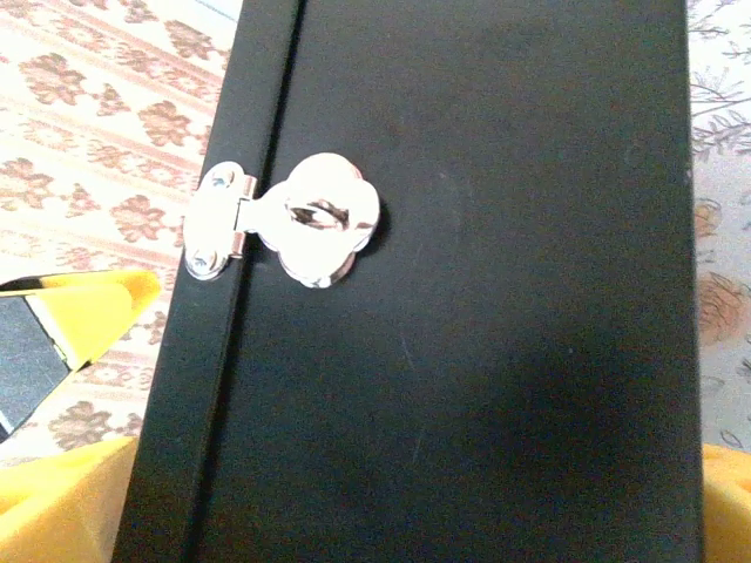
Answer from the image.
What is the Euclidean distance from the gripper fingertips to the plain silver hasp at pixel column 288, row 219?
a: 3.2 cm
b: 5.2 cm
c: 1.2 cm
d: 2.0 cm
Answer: b
